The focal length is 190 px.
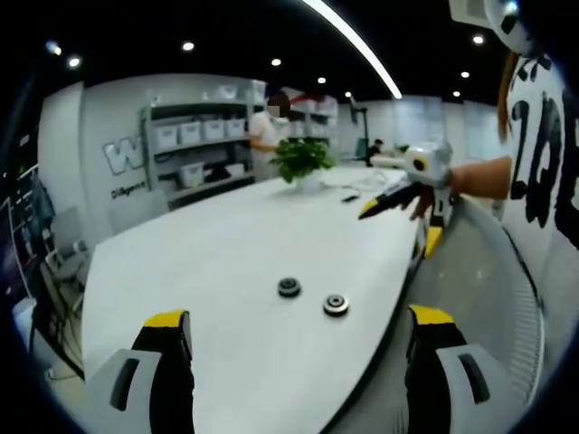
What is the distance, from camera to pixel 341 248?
480mm

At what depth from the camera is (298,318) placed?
0.937ft

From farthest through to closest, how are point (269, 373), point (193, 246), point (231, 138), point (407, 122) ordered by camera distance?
1. point (407, 122)
2. point (231, 138)
3. point (193, 246)
4. point (269, 373)

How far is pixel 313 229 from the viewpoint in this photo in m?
0.605

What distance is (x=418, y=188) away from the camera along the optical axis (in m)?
0.295

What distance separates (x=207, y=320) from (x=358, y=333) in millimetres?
251

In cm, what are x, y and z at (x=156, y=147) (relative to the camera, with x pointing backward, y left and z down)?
(-159.6, 154.1, -82.9)

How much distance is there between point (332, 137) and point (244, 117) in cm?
235.9

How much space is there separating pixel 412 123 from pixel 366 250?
5.156m

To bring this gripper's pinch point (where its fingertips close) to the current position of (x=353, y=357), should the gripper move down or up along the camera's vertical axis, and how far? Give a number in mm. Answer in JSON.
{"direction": "down", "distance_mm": 123}

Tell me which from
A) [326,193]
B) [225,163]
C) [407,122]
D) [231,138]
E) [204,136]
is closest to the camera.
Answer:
[326,193]

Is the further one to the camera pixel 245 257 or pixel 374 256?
pixel 245 257

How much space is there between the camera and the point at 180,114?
76.51 inches

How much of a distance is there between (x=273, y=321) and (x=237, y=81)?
12.020ft

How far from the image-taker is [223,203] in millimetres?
1031

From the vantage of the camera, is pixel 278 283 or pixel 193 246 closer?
pixel 278 283

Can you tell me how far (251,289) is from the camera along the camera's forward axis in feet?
1.184

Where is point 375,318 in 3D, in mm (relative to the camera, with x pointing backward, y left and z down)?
(-262, -128, 153)

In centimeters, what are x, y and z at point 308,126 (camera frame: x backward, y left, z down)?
(-356.0, -26.9, -196.5)

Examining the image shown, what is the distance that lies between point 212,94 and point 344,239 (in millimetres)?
2829

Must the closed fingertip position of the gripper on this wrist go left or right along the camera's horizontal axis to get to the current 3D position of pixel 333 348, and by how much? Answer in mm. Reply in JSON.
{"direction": "right", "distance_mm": 49}

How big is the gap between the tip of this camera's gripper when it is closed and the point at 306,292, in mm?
240

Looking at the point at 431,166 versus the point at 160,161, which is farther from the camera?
the point at 160,161

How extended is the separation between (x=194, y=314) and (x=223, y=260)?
0.617 feet

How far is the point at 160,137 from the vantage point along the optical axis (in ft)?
5.220

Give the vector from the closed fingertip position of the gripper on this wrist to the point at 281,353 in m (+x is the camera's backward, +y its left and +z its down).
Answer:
(-0.109, 0.023, 0.124)

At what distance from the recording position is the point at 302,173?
0.965m
